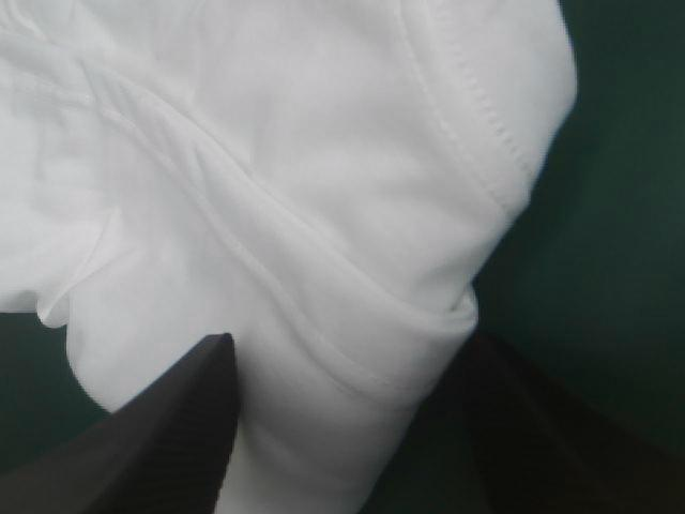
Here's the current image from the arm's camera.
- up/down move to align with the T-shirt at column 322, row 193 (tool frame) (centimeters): up 4.1
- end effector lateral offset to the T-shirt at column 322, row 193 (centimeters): left 0.5
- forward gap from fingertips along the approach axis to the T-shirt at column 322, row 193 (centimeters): 0.6
